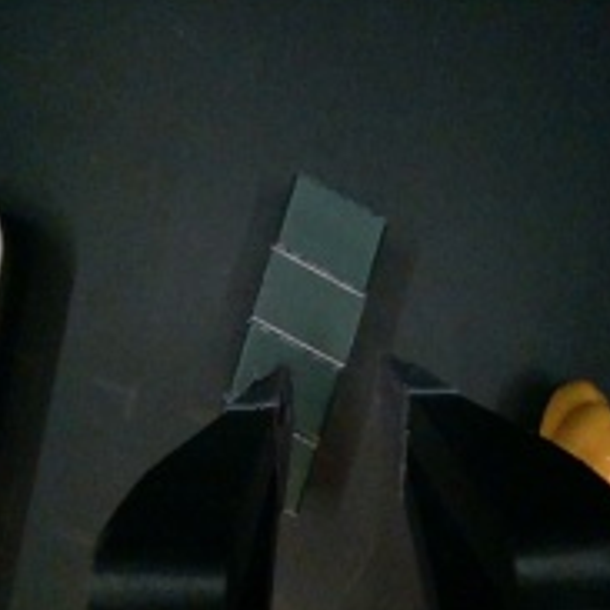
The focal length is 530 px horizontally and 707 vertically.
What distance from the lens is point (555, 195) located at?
223mm

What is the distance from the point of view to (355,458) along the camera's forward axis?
0.723 feet

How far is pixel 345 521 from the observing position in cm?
22.0

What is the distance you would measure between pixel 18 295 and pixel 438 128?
18.7cm

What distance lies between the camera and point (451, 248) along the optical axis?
222 millimetres

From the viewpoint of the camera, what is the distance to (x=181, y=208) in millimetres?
223

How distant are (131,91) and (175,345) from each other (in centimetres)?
8.3

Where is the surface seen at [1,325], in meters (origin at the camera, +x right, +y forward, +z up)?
(-0.129, 0.222, -0.006)

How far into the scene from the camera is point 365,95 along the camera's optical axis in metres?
0.224

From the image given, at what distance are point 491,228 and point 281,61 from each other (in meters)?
0.104

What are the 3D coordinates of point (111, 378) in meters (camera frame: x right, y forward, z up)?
(-0.082, 0.221, -0.023)

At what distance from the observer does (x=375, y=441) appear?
0.722ft

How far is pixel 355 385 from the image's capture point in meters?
0.221

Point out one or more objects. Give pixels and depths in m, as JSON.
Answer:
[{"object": "bench", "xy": [81, 31], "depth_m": 0.226}, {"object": "sushi roll", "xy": [318, 291], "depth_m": 0.184}]

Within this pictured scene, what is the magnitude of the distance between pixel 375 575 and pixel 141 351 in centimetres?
12.1
